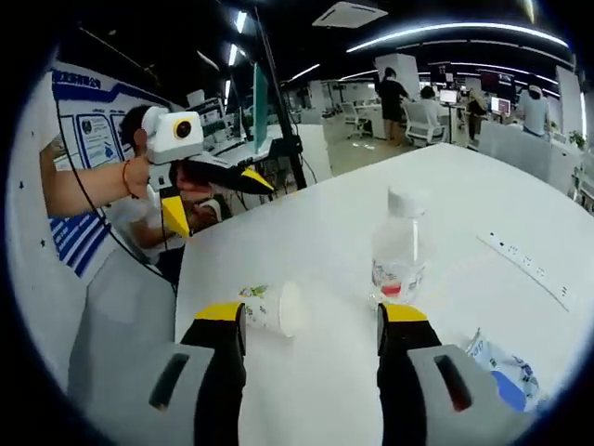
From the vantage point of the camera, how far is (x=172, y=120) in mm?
172

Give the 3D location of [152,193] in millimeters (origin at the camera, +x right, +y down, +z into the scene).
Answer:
(-158, -24, 153)

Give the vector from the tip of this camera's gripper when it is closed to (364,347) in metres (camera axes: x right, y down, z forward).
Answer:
(0.056, 0.100, 0.060)

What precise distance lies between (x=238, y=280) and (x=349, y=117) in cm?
491.3

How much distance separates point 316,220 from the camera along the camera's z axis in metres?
0.44

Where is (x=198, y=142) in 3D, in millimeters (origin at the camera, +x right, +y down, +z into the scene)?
(-147, -100, 220)

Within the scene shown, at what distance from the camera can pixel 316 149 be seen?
1991 mm

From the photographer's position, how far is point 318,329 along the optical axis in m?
0.22

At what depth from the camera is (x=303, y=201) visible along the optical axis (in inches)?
20.89

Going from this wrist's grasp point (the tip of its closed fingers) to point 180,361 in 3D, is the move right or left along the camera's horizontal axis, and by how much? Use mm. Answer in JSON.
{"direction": "left", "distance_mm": 57}

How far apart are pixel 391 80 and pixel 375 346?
372.4 cm

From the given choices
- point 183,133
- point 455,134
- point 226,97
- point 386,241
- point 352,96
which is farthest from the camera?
point 352,96

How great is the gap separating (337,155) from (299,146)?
288.7 cm

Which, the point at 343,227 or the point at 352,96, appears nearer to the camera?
the point at 343,227

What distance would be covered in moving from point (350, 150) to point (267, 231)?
3458 millimetres

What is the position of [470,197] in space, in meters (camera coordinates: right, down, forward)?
(0.413, -0.050, 0.369)

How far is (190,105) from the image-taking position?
3422 millimetres

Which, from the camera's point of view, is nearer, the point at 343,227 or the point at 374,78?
the point at 343,227

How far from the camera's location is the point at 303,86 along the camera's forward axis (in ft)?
14.56

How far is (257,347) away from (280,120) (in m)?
0.61

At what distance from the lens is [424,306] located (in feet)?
0.68

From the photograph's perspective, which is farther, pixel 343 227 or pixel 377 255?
pixel 343 227

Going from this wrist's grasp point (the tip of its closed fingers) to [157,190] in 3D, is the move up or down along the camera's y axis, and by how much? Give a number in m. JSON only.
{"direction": "up", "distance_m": 0.083}

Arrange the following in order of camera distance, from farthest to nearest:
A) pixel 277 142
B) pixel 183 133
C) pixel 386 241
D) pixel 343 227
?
pixel 277 142 > pixel 343 227 > pixel 183 133 > pixel 386 241

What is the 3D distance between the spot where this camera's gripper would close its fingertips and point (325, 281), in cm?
17.1

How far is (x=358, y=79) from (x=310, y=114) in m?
3.12

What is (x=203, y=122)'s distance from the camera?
365.7 centimetres
